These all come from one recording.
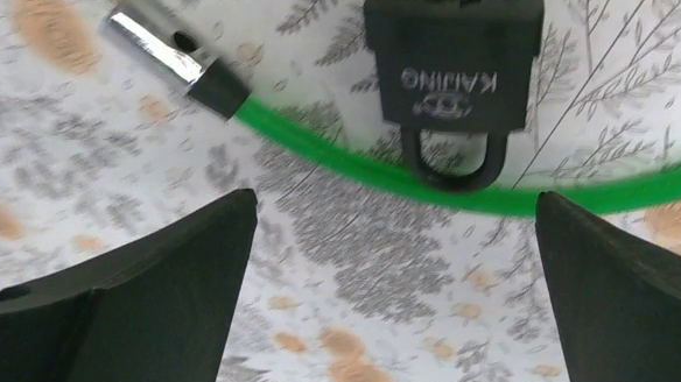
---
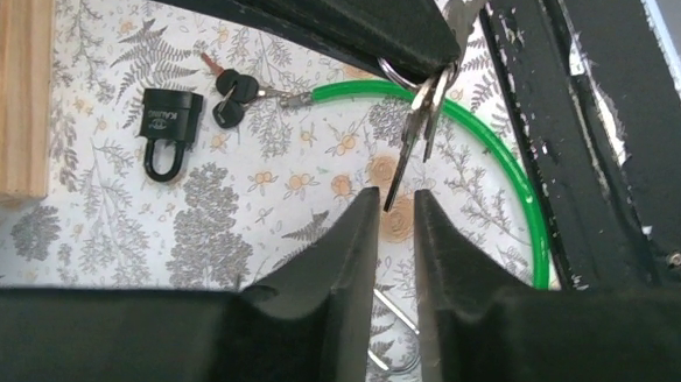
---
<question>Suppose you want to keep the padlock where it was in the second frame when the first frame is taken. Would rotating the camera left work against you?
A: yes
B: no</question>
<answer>A</answer>
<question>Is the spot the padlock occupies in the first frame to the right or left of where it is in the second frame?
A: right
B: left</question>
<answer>A</answer>
